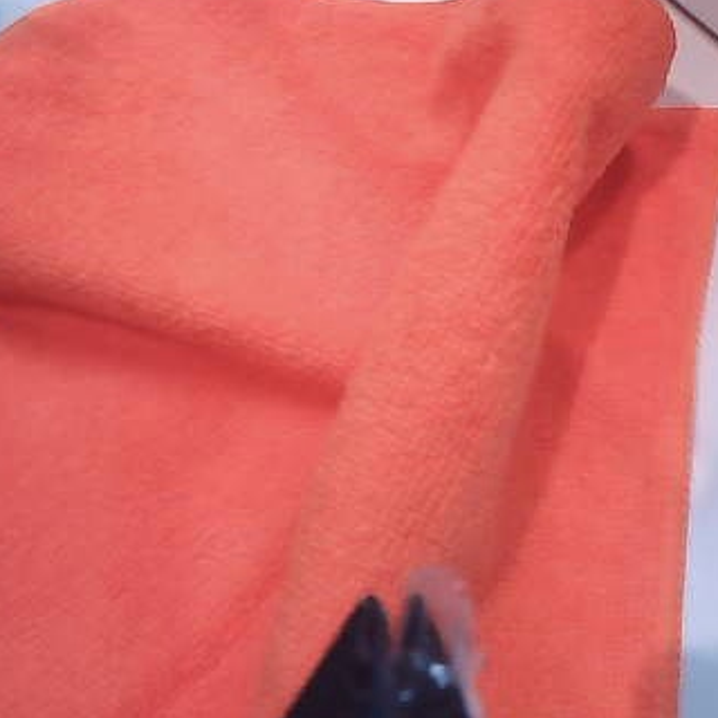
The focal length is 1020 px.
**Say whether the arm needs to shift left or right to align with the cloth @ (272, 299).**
left

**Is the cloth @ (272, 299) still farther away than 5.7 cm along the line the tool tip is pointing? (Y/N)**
Y

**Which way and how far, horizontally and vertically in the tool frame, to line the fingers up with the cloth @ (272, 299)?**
left 4.8 cm, down 6.5 cm

